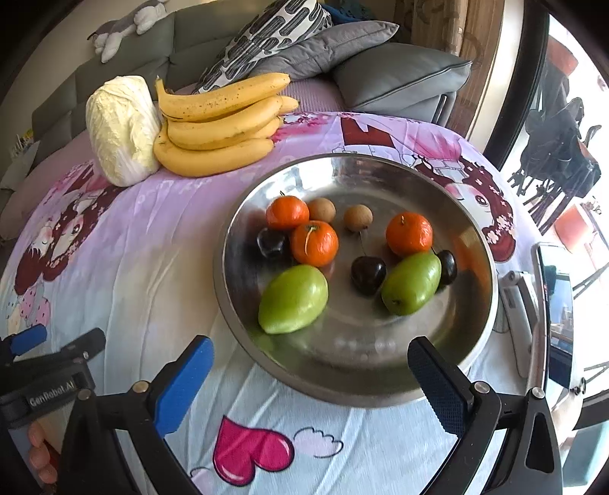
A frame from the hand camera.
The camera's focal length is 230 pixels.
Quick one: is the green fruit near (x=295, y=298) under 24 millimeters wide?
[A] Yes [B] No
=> [B]
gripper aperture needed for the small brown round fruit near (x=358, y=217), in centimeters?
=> 2.7 centimeters
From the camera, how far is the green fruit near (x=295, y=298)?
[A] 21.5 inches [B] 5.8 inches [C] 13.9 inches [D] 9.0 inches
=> [B]
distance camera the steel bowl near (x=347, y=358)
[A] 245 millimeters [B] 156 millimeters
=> [B]
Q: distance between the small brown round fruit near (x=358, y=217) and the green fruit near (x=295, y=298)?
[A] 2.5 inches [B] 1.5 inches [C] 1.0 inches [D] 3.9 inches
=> [D]
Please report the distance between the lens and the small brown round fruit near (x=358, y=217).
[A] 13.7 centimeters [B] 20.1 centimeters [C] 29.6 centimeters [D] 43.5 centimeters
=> [B]
